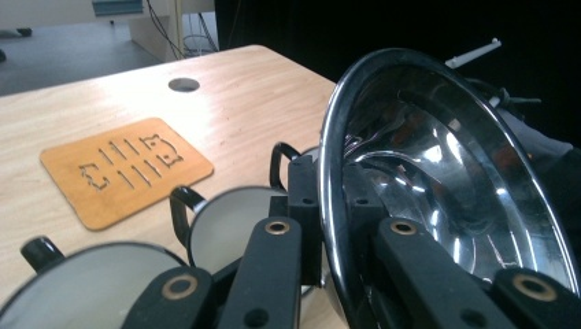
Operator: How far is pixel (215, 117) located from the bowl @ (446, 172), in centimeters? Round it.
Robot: 34
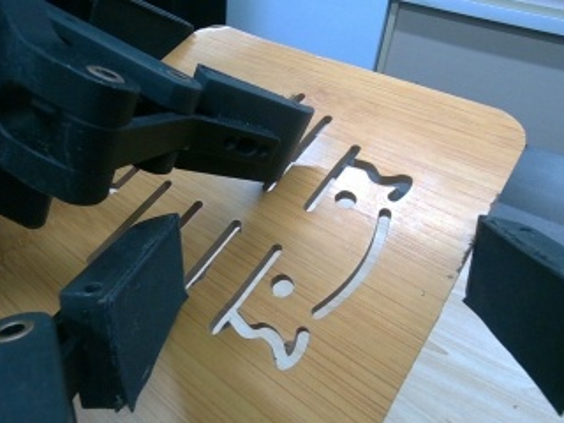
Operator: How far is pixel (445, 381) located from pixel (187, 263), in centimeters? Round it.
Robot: 30
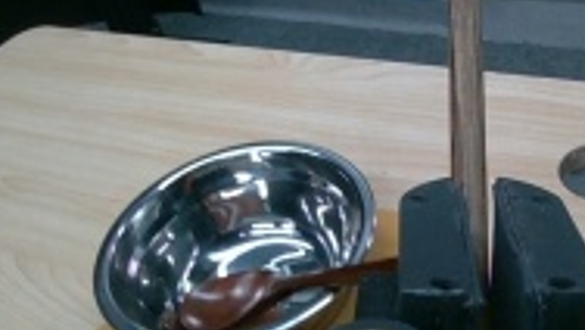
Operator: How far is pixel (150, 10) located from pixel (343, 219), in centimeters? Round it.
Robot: 147
